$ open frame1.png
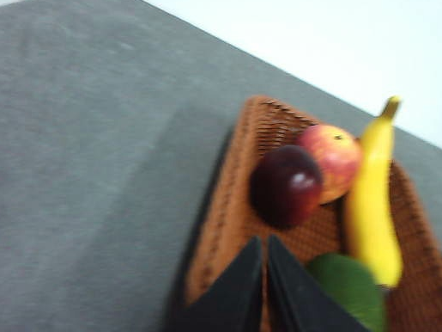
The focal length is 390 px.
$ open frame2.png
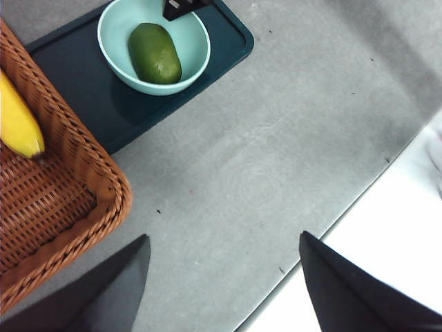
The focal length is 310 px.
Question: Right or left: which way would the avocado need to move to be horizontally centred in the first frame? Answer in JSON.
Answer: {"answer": "left"}

